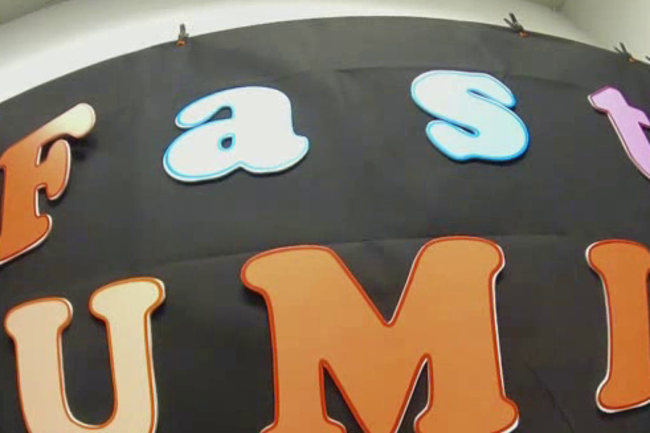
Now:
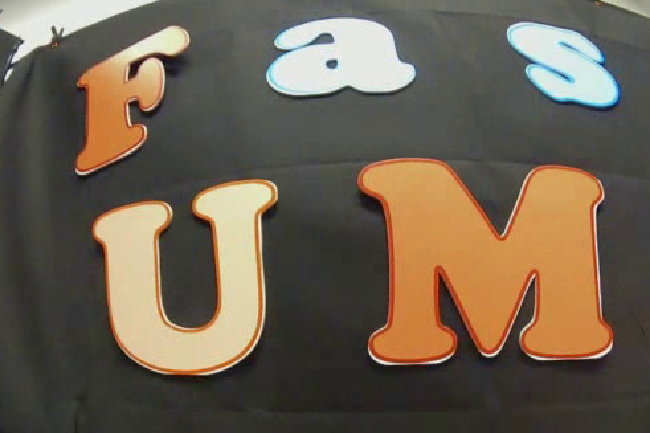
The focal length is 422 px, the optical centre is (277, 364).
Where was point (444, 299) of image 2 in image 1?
[330, 393]
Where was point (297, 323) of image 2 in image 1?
[189, 419]
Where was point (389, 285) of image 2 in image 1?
[274, 382]
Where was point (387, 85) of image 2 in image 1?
[278, 163]
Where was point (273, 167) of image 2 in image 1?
[164, 260]
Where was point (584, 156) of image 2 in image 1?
[485, 219]
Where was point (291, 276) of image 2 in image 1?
[181, 372]
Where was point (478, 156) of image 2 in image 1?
[367, 235]
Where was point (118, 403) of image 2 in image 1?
out of view
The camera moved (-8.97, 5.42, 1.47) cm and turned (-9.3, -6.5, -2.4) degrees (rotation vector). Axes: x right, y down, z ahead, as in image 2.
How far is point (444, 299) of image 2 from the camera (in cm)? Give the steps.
Same point in image 1: (330, 393)
Lens distortion: too large to triangulate
Depth by eye ~ 53.2 cm
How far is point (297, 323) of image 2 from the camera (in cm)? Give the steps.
Same point in image 1: (189, 419)
Lens distortion: too large to triangulate
Depth by eye ~ 60.0 cm
